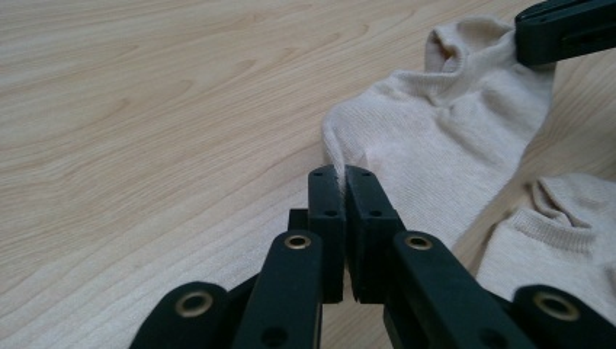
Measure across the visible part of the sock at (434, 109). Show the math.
Physical span: about 7.6 cm
Edges: (392, 73), (511, 175)
Apparent span = sqrt((511 - 392)^2 + (175 - 73)^2) = 157 px
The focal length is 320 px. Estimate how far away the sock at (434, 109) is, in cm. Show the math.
Distance from the camera = focal length * physical span / apparent span = 320 * 7.6 / 157 = 15.5 cm
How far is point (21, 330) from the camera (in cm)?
12.1
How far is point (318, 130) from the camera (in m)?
0.200
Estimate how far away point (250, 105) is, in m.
0.210
